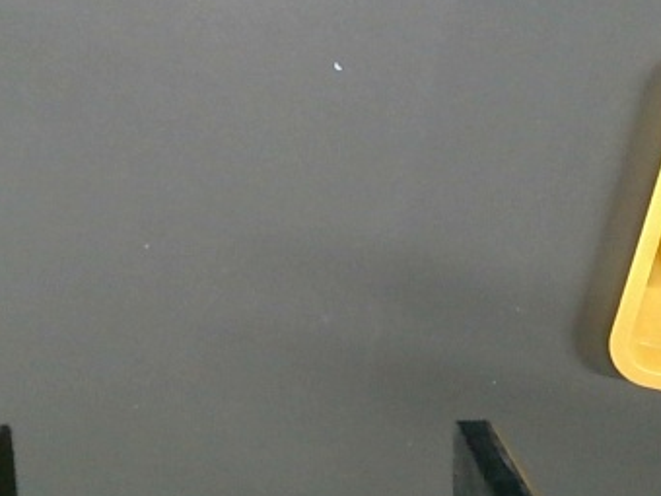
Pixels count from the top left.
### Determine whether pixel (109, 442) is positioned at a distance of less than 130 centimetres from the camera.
Yes

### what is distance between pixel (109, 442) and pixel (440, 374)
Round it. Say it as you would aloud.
Twenty-nine centimetres

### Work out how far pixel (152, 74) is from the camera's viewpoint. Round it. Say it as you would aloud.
Fifty-eight centimetres

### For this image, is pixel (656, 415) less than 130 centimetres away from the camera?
Yes

